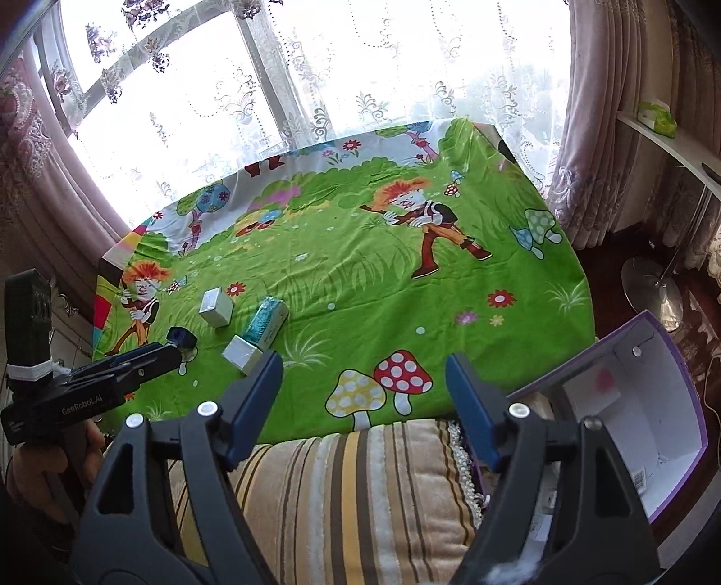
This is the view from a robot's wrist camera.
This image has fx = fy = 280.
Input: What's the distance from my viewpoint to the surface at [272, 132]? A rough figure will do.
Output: 665 mm
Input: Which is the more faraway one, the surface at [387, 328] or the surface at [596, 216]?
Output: the surface at [596, 216]
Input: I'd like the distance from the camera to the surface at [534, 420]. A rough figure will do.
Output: 64 mm
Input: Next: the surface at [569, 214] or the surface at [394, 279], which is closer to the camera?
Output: the surface at [394, 279]
